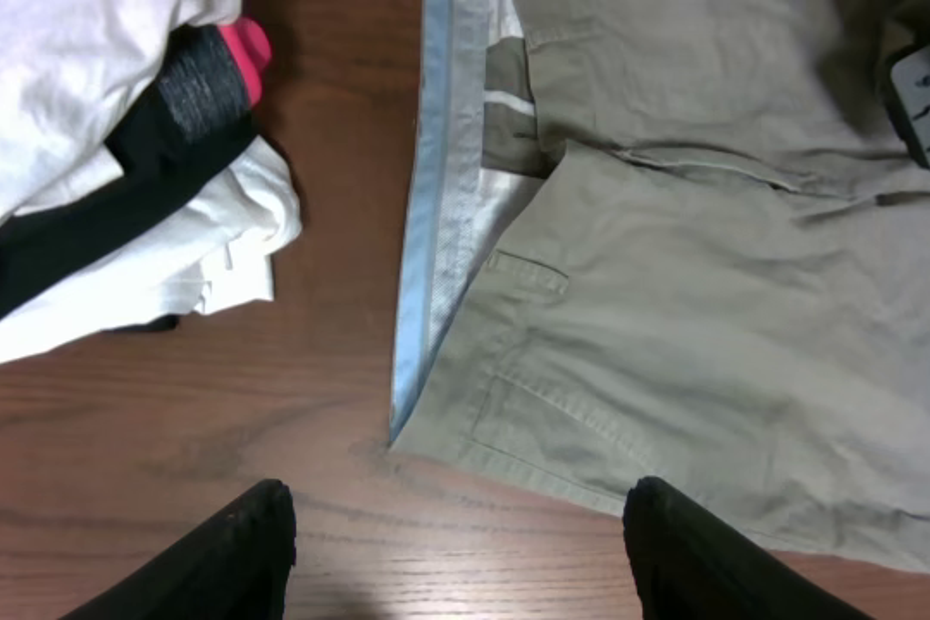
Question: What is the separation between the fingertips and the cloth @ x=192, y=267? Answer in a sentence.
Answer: The cloth @ x=192, y=267 is 24.7 centimetres away.

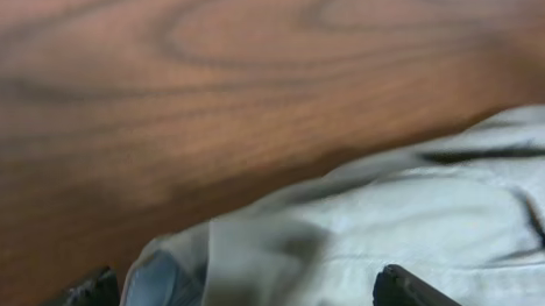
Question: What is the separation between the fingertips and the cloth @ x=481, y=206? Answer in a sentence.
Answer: The cloth is 13.4 centimetres away.

